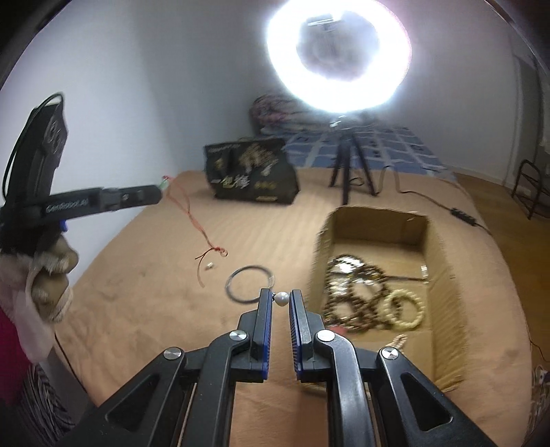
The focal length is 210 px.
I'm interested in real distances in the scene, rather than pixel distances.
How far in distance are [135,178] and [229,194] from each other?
1.125 feet

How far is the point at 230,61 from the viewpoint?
2.712 feet

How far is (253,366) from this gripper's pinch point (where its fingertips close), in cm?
6.6

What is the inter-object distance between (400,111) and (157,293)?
175.5 cm

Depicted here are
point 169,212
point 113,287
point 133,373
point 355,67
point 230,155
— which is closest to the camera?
point 133,373

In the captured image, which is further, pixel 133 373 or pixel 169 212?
pixel 169 212

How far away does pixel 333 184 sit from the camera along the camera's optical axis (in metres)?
0.522

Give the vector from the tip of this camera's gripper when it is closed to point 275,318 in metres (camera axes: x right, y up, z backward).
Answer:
(-0.002, -0.067, -0.131)

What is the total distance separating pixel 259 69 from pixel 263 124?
1.568 ft

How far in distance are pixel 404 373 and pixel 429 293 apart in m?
0.255

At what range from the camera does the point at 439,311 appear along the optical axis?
19.3cm

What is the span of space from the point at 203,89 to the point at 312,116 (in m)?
0.604

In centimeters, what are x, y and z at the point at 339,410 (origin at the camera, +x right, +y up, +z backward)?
(1.6, -4.4, -4.0)

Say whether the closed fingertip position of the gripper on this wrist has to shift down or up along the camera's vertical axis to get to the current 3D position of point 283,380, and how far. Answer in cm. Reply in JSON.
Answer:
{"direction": "down", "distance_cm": 12.0}

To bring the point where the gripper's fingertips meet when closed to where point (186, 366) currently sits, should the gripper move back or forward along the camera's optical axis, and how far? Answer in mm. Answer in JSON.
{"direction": "back", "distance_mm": 69}

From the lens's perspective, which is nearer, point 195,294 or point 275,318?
point 275,318

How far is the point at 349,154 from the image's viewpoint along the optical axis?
384mm

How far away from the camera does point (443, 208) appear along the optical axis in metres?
0.382

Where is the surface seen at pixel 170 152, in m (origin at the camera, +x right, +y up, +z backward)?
(-0.395, 0.321, -0.665)

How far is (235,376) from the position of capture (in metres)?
0.063

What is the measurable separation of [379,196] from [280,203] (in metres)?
0.238

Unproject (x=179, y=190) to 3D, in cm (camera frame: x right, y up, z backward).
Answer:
(-32.5, 16.2, -64.5)

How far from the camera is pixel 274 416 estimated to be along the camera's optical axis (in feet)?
0.534

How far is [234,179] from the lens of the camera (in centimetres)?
49.8

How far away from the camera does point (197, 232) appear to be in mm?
438

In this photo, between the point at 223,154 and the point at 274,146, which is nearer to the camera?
the point at 274,146

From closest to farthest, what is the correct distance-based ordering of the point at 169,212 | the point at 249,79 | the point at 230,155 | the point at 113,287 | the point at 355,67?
the point at 355,67 < the point at 113,287 < the point at 230,155 < the point at 169,212 < the point at 249,79
